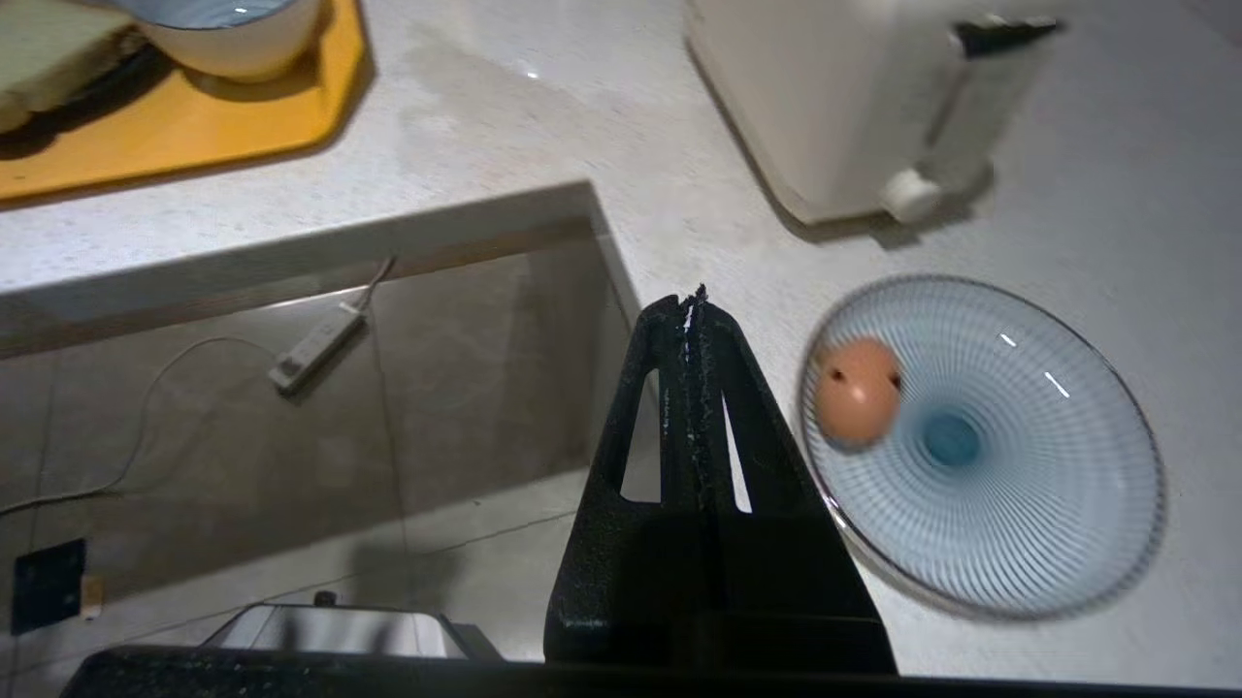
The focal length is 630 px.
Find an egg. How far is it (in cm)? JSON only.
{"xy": [855, 391], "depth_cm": 30.4}
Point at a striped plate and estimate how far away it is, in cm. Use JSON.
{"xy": [1029, 504], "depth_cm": 31.5}
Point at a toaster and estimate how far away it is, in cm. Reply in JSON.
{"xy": [845, 106], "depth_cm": 31.5}
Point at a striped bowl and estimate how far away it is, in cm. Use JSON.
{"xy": [237, 34], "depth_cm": 38.2}
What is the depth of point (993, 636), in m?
0.292
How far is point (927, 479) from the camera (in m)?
0.322
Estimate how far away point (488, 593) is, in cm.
106.9
